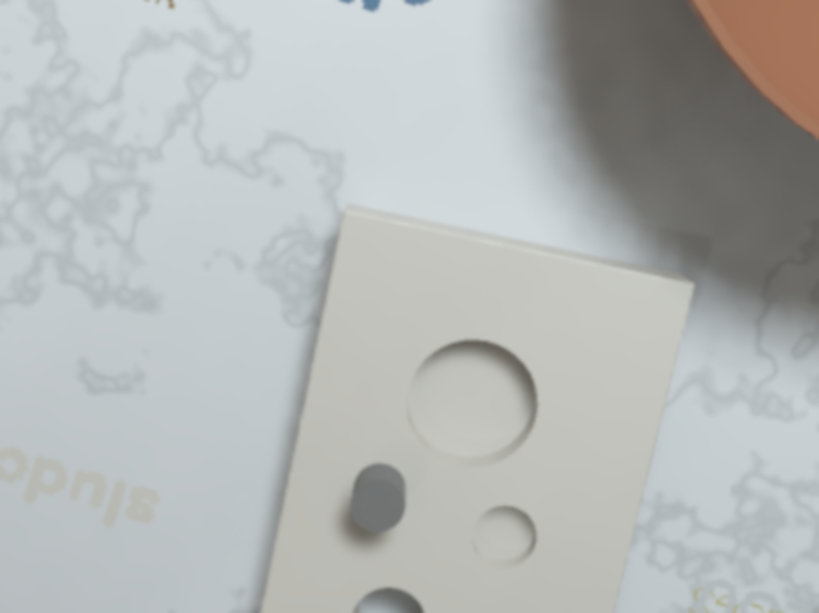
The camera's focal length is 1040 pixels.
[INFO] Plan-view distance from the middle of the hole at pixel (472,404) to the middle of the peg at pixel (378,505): 2.9 cm
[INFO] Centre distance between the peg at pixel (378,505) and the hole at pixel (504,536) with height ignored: 3.1 cm
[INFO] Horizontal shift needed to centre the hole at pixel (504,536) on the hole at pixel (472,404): 3.2 cm
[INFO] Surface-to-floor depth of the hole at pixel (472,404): 0.7 cm
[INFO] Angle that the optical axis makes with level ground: 78 deg
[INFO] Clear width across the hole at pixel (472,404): 3.0 cm
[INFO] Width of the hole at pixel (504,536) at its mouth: 1.5 cm
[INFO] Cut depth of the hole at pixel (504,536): 0.4 cm
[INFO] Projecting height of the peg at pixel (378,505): 1.0 cm
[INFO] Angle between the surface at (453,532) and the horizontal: 0 deg
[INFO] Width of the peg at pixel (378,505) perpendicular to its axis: 1.2 cm
